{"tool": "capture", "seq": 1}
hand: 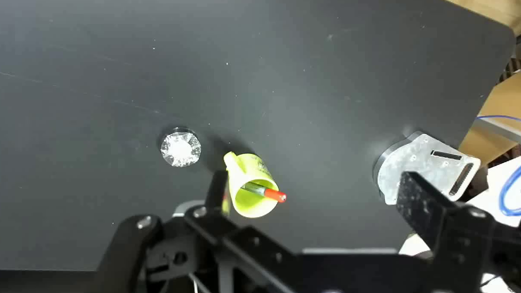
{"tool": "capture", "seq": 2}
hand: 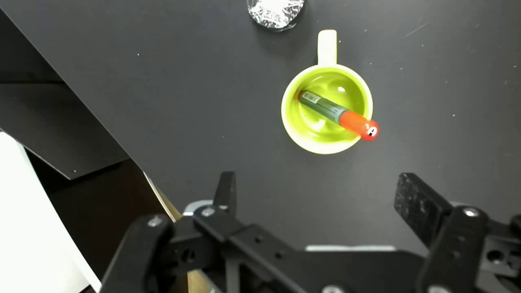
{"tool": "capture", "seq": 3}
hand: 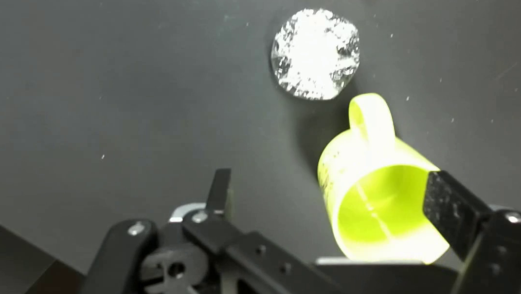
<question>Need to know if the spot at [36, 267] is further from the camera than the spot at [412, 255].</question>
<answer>yes</answer>
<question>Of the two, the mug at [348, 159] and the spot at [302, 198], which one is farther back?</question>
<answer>the spot at [302, 198]</answer>
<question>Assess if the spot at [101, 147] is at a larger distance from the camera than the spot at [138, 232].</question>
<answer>yes</answer>
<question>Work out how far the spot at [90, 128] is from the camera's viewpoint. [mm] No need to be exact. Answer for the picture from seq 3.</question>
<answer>339 mm</answer>
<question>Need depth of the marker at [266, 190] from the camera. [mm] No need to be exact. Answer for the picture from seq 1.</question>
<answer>574 mm</answer>
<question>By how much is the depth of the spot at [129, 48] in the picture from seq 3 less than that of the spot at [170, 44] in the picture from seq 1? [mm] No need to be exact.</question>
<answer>193 mm</answer>
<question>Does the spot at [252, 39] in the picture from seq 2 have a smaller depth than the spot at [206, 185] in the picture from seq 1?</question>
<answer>yes</answer>
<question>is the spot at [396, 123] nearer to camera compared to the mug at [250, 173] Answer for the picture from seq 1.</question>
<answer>no</answer>
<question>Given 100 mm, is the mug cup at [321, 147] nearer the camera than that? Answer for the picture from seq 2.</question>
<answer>no</answer>
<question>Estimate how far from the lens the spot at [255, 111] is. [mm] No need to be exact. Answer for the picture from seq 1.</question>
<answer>600 mm</answer>
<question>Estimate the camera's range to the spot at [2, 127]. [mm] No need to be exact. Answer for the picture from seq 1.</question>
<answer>500 mm</answer>
